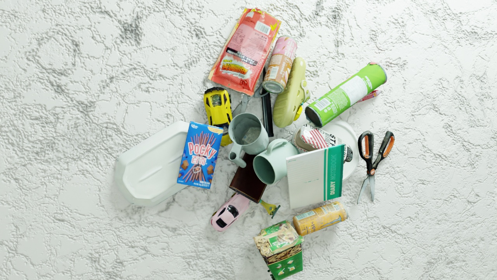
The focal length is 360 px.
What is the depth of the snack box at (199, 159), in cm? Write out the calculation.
Endpoints: (207, 124), (193, 186)
Real size ≈ 15.7 cm
Apparent size = √((207 − 193)² + (186 − 124)²) = 64 px
Depth = focal length × real size ÷ apparent size = 360 × 15.7 ÷ 64 = 88.3 cm
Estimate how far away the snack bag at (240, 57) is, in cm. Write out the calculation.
Endpoints: (261, 10), (229, 88)
Real size ≈ 21.3 cm
Apparent size = √((261 − 229)² + (88 − 10)²) = 84 px
Depth = focal length × real size ÷ apparent size = 360 × 21.3 ÷ 84 = 91.3 cm
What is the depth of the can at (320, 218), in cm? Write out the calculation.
Endpoints: (294, 227), (345, 209)
Real size ≈ 14.9 cm
Apparent size = √((345 − 294)² + (227 − 209)²) = 54 px
Depth = focal length × real size ÷ apparent size = 360 × 14.9 ÷ 54 = 99.3 cm
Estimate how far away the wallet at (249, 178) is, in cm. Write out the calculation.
Endpoints: (255, 155), (237, 192)
Real size ≈ 11.0 cm
Apparent size = √((255 − 237)² + (192 − 155)²) = 41 px
Depth = focal length × real size ÷ apparent size = 360 × 11.0 ÷ 41 = 96.6 cm
